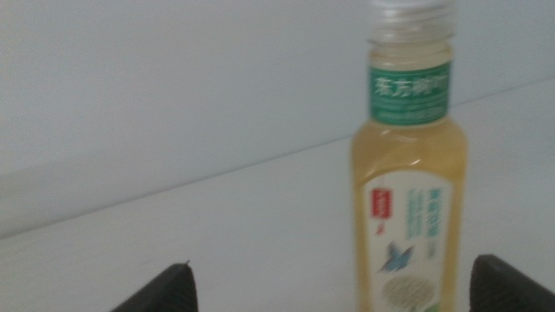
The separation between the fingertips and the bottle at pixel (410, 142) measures 0.118 m.
